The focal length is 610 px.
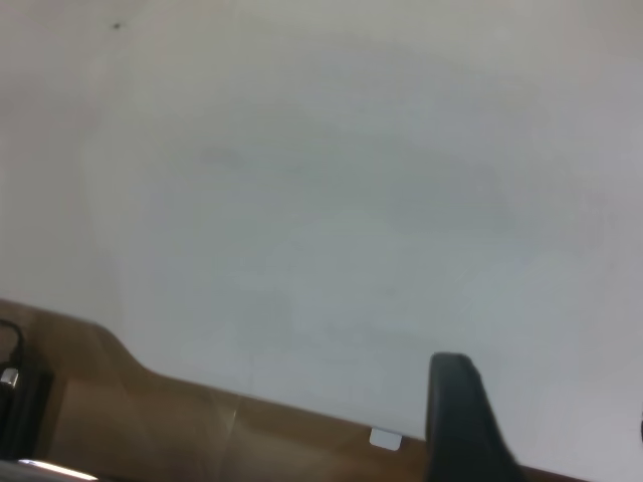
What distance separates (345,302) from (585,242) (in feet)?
0.628

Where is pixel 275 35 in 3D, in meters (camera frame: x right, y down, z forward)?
(-0.034, -0.178, 0.519)

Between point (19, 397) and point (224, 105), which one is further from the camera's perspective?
point (19, 397)

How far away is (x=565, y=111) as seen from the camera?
505 millimetres

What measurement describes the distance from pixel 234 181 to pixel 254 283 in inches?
3.34

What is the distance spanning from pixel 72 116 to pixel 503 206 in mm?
349

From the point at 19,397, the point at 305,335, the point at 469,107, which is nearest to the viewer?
the point at 305,335

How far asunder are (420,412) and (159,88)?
12.82 inches

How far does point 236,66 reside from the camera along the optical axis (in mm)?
510

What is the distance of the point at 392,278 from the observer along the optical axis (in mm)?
462

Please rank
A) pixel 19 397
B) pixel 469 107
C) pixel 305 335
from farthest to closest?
pixel 19 397 > pixel 469 107 > pixel 305 335

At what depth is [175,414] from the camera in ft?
4.269

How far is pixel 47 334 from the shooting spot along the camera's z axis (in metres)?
1.329

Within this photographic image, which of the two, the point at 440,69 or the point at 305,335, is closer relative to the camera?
the point at 305,335

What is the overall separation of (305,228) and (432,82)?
0.165 metres

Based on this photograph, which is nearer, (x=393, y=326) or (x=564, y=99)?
(x=393, y=326)

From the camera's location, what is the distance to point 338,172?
486 mm

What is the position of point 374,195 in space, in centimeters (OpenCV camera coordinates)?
(4.6, -4.0, 48.1)

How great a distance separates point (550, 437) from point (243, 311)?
9.22 inches

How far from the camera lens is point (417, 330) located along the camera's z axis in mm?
451

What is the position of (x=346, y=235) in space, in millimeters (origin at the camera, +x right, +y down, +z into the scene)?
(23, -8, 471)

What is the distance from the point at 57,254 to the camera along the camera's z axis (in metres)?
0.461

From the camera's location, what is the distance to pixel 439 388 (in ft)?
0.357
